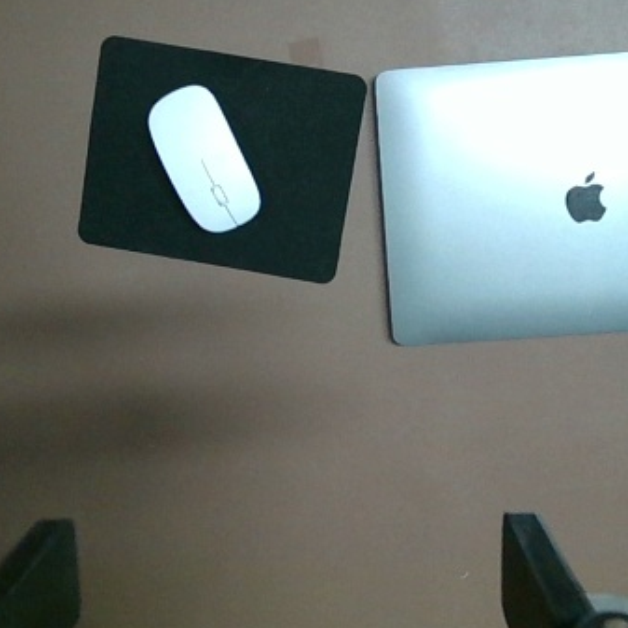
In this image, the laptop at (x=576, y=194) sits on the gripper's right.
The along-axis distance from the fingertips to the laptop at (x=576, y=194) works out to 0.39 m.
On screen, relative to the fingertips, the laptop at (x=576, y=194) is higher.
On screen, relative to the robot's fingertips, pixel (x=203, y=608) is lower.
